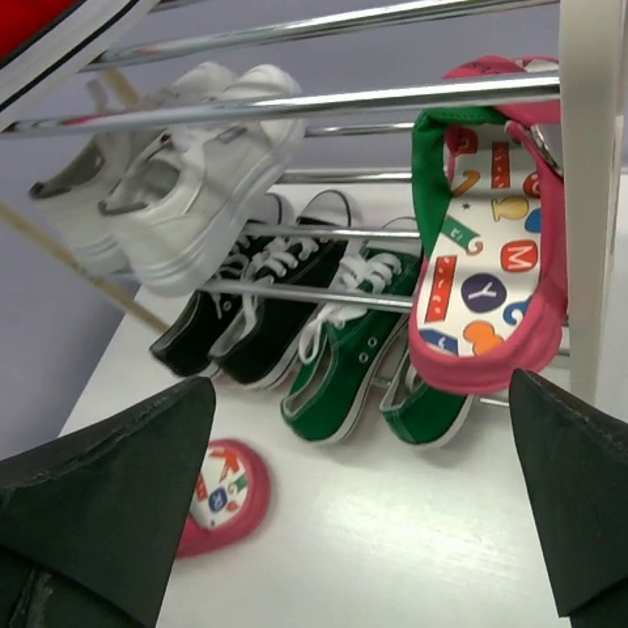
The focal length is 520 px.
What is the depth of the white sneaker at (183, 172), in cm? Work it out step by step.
Real span: about 9.2 cm
Opposite edges: (149, 146), (246, 219)
Apparent span = sqrt((246 - 149)^2 + (219 - 146)^2) = 121 px
Depth = focal length * real span / apparent span = 520 * 9.2 / 121 = 39.5 cm
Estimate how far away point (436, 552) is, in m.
0.438
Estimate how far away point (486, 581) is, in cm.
41.5
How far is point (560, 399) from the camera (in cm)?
11.4
